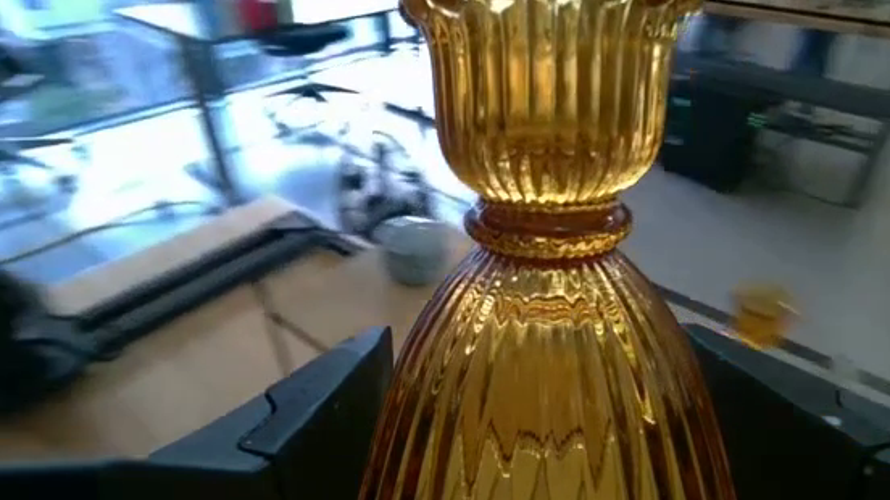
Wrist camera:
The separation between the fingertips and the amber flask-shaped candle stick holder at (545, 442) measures 4.0cm.
